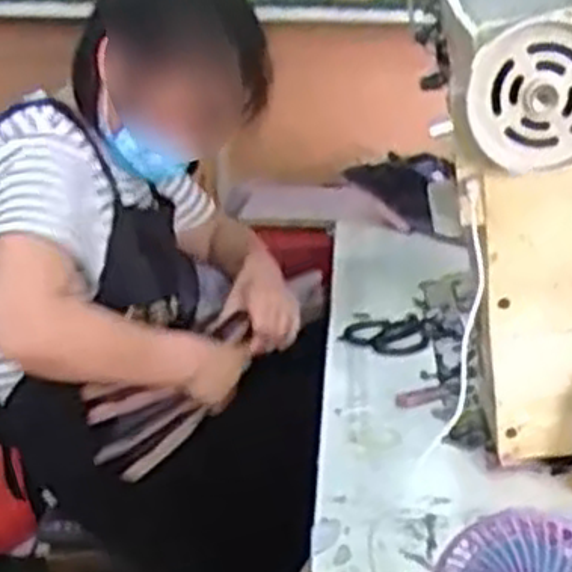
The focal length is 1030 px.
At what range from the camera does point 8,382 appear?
1207mm

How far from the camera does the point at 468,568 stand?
2.258 feet

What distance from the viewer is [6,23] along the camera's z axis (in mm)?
1582

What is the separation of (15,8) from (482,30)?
0.907m

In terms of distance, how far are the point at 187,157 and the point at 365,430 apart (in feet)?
1.573

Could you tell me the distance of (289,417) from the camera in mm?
1344

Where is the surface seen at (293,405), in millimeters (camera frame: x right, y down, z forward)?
(10, 157, 1347)

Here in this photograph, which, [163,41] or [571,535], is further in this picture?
[163,41]

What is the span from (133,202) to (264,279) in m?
0.200

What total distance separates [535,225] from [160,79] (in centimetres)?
49.8

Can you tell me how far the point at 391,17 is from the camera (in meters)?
1.608

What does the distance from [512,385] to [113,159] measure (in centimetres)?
53.8

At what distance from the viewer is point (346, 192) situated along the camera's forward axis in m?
1.734

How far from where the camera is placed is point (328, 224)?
1.762 metres

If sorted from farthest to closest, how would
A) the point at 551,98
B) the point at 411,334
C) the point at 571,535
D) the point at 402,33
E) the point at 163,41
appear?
the point at 402,33 → the point at 411,334 → the point at 163,41 → the point at 551,98 → the point at 571,535

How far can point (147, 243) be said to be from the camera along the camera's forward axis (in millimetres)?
1237

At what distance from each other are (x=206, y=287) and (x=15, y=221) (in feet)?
1.023

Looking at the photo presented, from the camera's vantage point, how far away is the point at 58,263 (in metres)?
1.081

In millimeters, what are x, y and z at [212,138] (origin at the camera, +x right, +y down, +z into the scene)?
(-90, -179, 1288)

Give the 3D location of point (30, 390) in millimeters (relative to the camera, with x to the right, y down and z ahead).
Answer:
(-299, 123, 1209)

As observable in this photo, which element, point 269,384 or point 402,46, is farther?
point 402,46

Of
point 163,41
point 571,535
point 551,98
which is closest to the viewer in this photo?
point 571,535
